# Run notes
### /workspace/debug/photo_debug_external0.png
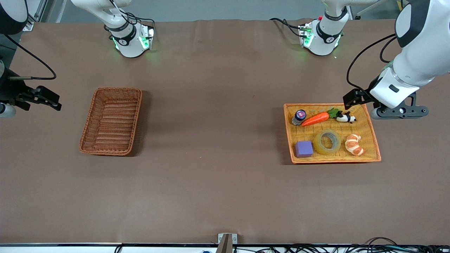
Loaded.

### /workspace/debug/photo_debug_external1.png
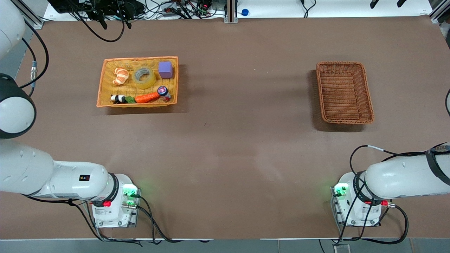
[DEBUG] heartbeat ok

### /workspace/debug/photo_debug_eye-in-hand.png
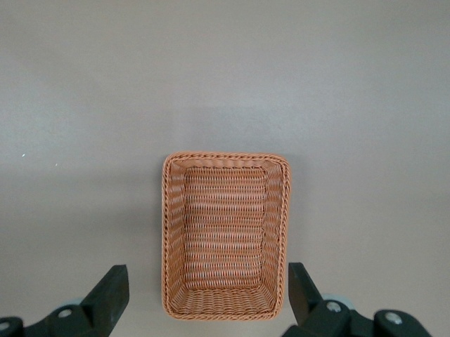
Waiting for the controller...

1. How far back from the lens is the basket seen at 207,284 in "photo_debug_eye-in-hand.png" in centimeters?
60.0
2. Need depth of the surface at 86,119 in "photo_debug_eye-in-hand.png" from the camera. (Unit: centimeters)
56.1
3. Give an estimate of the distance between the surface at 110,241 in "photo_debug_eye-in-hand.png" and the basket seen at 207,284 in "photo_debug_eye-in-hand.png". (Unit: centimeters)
23.2
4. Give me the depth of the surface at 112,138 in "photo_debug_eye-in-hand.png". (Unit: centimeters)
56.6
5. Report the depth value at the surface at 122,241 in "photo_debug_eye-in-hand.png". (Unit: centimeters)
58.8
